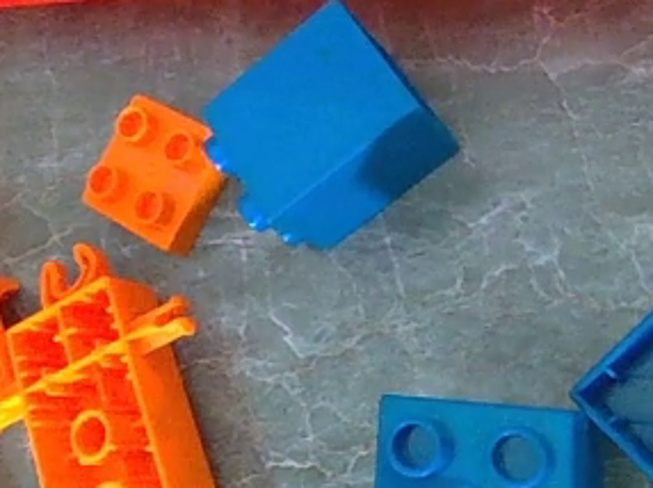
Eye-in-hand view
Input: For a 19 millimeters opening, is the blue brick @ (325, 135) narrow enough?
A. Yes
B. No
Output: B
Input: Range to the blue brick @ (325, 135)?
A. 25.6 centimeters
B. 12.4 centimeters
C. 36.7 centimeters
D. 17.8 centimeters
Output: D
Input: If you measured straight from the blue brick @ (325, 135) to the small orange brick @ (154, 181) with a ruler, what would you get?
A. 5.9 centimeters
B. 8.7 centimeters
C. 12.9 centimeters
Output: A
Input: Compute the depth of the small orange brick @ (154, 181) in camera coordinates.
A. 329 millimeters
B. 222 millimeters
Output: B
